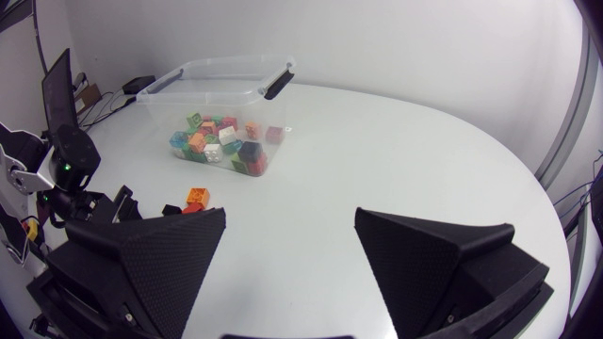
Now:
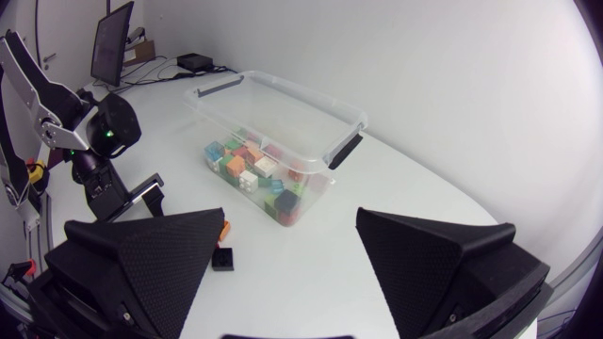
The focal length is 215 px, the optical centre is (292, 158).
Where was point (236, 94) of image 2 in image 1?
[180, 86]
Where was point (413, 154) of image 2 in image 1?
[359, 88]
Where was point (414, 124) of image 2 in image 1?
[350, 61]
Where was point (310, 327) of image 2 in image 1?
[311, 256]
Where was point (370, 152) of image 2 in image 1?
[318, 97]
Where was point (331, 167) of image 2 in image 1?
[267, 97]
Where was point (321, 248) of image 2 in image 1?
[296, 183]
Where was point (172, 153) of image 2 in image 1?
[143, 160]
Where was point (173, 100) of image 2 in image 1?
[131, 121]
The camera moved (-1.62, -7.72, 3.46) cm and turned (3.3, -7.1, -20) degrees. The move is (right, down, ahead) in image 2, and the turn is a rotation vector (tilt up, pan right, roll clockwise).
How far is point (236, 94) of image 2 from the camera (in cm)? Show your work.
In image 1: (180, 86)
Lens distortion: too large to triangulate
Depth by eye ≈ 44.0 cm
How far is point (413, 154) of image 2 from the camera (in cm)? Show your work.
In image 1: (359, 88)
Lens distortion: too large to triangulate
Depth by eye ≈ 58.3 cm
